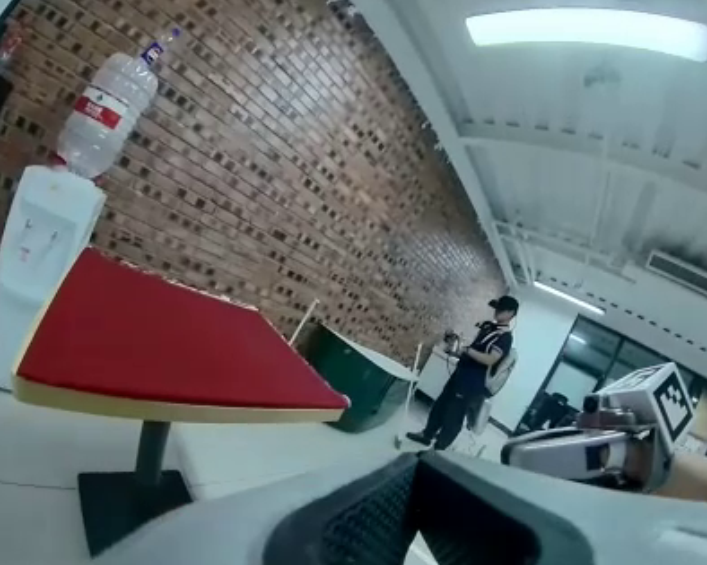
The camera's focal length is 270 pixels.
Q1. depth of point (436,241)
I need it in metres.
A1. 2.74 meters

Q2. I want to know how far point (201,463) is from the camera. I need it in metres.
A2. 1.03 meters

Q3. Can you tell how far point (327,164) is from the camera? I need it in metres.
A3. 1.75 meters

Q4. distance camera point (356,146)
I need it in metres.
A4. 1.81 meters

